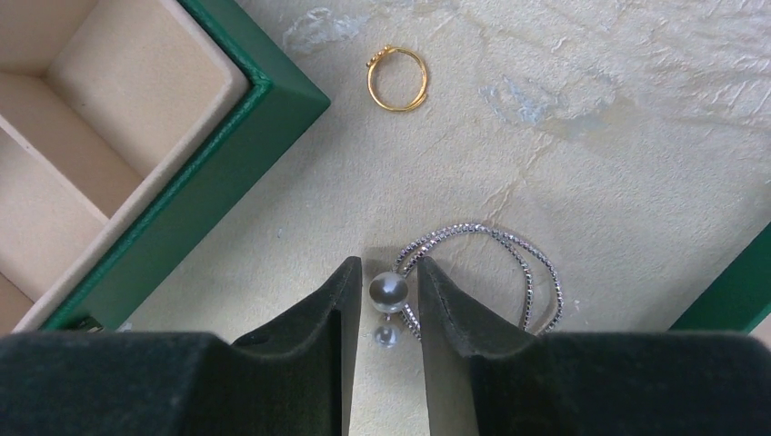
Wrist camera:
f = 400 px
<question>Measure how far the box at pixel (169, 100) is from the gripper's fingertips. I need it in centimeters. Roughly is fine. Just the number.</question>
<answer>10</answer>
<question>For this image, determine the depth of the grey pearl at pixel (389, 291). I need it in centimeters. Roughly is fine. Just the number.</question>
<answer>15</answer>
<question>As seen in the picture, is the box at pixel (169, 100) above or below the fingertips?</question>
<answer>above</answer>
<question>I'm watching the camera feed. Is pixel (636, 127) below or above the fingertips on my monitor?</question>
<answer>above</answer>
